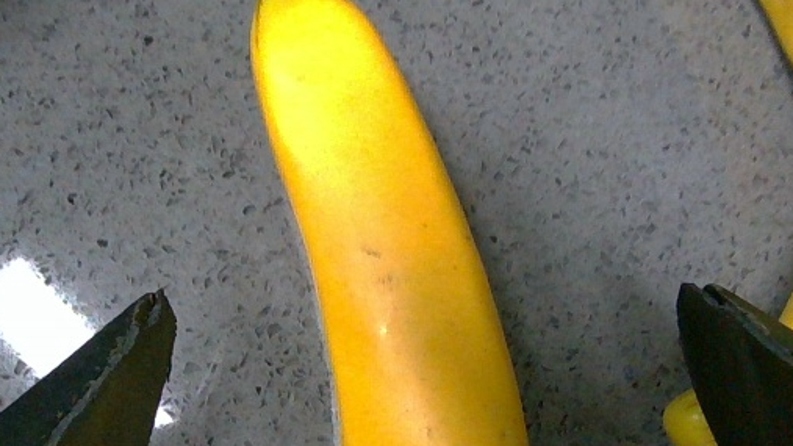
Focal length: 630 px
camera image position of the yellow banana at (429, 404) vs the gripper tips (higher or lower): lower
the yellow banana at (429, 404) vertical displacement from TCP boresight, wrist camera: down: 21 millimeters
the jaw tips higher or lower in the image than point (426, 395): higher
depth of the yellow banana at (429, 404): 110 millimeters
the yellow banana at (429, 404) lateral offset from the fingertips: right: 5 millimeters
